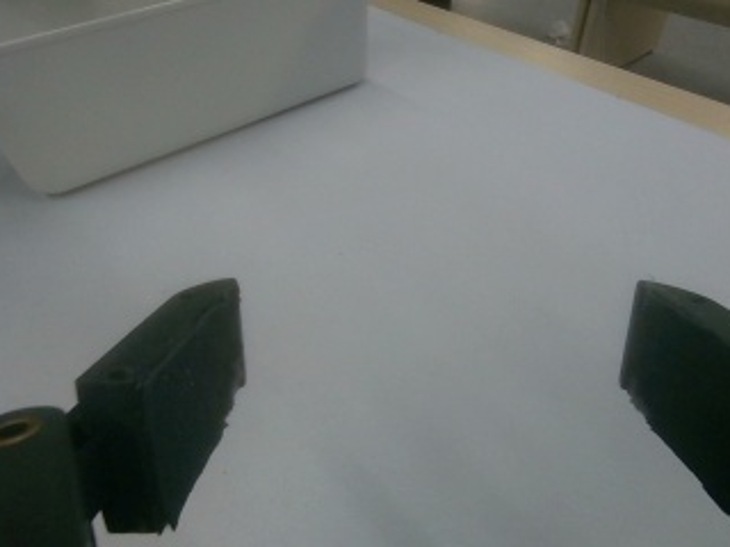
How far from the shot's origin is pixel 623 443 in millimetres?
189

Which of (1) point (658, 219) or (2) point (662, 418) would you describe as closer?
(2) point (662, 418)

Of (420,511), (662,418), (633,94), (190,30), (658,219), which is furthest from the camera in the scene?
(633,94)

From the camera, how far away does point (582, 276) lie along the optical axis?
25.2 cm

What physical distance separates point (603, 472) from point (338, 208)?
0.644 ft

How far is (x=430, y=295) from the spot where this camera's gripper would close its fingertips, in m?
0.139

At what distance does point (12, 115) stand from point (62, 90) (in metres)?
0.029

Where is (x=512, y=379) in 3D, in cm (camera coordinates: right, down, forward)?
(6.4, 4.6, 21.3)

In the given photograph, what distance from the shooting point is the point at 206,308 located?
84 millimetres

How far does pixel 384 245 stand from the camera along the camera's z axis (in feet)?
0.909

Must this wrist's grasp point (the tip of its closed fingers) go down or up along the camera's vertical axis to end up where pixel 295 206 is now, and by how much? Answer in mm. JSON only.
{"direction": "up", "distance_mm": 48}

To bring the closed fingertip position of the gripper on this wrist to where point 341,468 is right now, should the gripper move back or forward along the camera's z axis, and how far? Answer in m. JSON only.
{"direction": "forward", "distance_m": 0.079}

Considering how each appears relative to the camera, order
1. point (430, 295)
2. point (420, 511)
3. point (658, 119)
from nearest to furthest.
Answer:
1. point (420, 511)
2. point (430, 295)
3. point (658, 119)

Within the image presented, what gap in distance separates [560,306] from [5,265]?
29.8cm

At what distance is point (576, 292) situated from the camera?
0.244 metres

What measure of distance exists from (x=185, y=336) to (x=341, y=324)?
16.6cm

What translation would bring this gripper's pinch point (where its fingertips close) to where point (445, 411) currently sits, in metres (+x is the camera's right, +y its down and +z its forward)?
(0.020, 0.051, 0.093)

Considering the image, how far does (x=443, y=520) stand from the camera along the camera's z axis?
0.175 metres

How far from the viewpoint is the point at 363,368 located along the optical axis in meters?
0.222

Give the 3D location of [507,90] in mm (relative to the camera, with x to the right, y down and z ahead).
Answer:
(116, -150, 398)

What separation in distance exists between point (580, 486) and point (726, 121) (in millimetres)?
362

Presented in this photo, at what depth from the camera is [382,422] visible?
204mm

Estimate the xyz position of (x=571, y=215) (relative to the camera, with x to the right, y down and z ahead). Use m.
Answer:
(0.121, -0.034, 0.285)

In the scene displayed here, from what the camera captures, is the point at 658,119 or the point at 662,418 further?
the point at 658,119

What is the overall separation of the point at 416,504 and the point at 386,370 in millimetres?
59

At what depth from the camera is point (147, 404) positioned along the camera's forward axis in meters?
0.064

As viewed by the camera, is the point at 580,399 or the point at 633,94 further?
the point at 633,94
